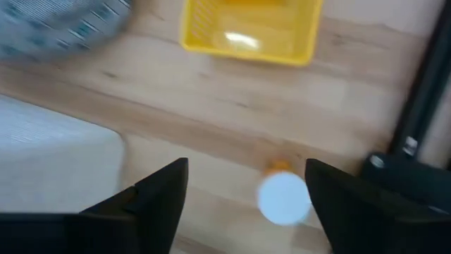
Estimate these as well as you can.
Operator: my fingertips and the white cap at pixel <283, 197>: how far apart?
Robot: 4 inches
